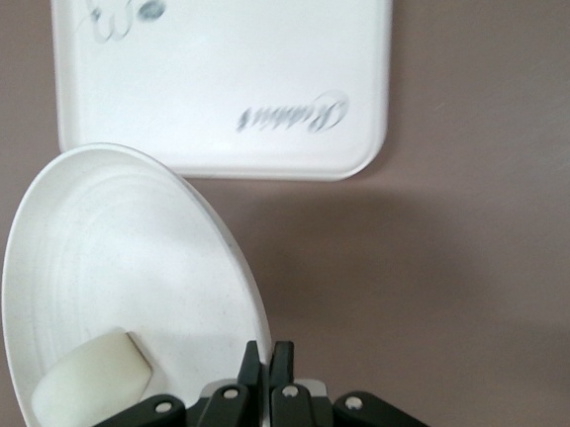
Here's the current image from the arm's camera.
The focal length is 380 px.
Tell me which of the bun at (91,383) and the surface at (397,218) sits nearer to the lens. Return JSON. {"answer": "bun at (91,383)"}
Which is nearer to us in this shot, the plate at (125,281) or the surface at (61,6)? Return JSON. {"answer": "plate at (125,281)"}
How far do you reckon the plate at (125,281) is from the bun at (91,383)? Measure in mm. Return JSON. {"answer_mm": 52}
